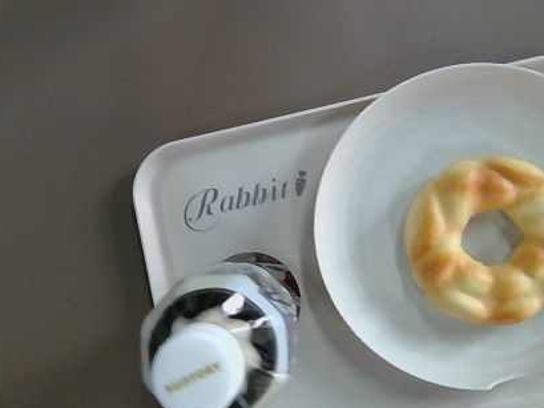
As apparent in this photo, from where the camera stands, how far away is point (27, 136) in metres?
0.42

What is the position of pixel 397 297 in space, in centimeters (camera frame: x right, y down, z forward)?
(7.9, 5.9, 39.3)

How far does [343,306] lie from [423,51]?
0.570 feet

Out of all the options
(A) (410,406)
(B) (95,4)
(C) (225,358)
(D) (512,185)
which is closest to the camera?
(C) (225,358)

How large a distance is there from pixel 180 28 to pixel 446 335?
0.874 ft

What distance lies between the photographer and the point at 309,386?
39.7 cm

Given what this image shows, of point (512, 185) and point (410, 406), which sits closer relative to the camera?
point (512, 185)

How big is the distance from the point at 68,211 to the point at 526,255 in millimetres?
295

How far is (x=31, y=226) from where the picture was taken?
414 millimetres

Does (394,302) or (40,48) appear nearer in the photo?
(394,302)

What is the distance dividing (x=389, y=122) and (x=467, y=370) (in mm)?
160

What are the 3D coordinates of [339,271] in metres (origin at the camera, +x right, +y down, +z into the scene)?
(0.042, 0.042, 0.381)

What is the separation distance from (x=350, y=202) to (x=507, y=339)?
130mm

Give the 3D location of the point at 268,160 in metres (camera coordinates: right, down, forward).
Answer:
(-0.003, -0.029, 0.406)

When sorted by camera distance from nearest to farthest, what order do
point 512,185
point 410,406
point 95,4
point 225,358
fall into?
1. point 225,358
2. point 512,185
3. point 410,406
4. point 95,4

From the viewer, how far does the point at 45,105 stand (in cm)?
41.8

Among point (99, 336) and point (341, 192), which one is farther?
point (99, 336)

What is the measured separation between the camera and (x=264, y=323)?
0.27 m

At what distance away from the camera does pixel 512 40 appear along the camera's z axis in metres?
0.40

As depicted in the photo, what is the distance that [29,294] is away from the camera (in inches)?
16.22

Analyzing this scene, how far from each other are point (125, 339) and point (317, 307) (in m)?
0.13

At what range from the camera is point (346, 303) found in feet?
1.24

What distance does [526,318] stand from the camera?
14.47 inches
